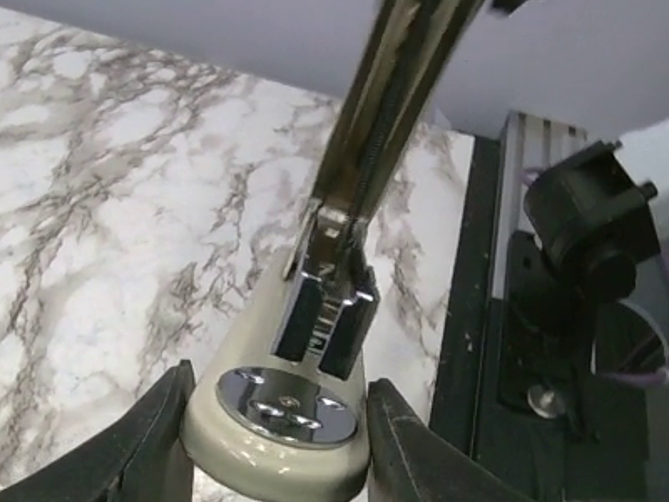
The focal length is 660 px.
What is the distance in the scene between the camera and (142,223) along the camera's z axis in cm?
55.1

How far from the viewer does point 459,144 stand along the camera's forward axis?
0.719m

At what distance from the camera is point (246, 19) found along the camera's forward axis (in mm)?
764

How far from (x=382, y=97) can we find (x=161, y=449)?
2.96 inches

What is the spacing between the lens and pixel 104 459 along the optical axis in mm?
88

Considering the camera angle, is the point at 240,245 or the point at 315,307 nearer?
the point at 315,307

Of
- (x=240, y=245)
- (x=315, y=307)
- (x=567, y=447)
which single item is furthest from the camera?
(x=240, y=245)

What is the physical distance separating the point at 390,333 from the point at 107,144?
12.66 inches

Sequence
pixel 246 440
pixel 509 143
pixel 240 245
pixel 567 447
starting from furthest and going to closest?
pixel 509 143 → pixel 240 245 → pixel 567 447 → pixel 246 440

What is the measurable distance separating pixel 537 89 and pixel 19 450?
626 mm

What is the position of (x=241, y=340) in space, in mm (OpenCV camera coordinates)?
(-21, 20, 144)

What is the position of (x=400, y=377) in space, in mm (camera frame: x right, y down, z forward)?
(49, 94, 483)

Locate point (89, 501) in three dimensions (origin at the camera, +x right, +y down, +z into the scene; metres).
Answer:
(-0.028, 0.028, 0.070)

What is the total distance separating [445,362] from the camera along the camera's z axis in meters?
0.505

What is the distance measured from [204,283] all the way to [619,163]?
12.29 inches

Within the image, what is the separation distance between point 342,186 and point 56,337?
385 mm

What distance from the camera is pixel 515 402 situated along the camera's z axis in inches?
18.81

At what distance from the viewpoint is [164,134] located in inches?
25.27

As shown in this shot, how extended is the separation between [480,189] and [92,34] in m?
0.467

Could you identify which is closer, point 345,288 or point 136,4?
point 345,288

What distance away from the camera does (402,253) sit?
58.0cm

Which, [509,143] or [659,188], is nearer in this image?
[659,188]

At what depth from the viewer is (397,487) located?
0.084m
